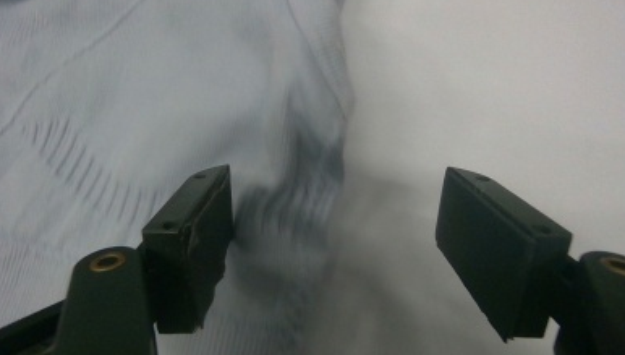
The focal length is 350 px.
What's the front-to-back distance from pixel column 144, row 203 to pixel column 556, row 15, relative to the camera?
(A) 5 cm
(B) 9 cm

(A) 5 cm

Tell me the distance from the viewpoint to pixel column 62, row 329.
(A) 10 cm
(B) 5 cm

(B) 5 cm

How far is pixel column 159, row 240 from where the picture was taken?
(A) 11 cm
(B) 17 cm
(C) 4 cm
(D) 7 cm

(D) 7 cm

